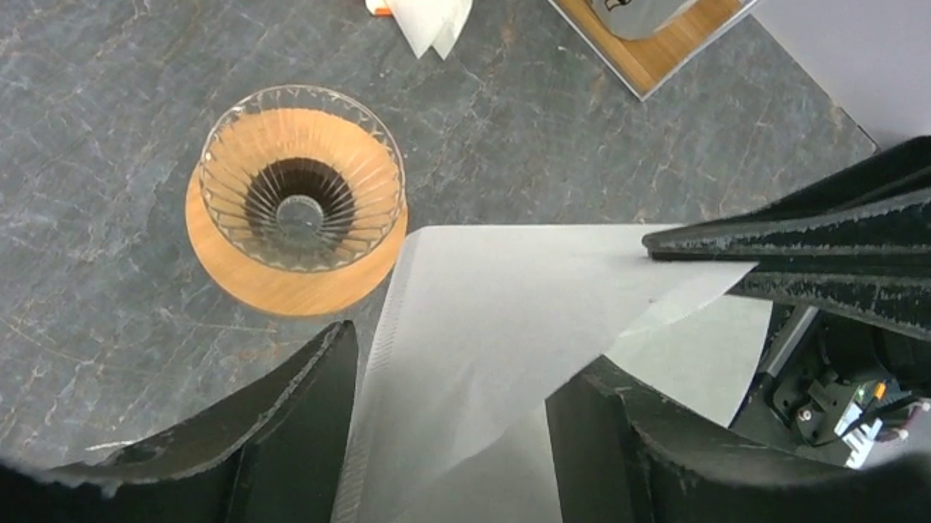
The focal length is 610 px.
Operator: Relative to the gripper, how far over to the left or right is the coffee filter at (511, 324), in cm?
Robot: right: 1.5
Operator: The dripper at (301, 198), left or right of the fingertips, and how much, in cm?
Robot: left: 8.4
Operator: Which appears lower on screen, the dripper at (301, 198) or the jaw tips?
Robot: the jaw tips
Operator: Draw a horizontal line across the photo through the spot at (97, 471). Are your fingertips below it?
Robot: no
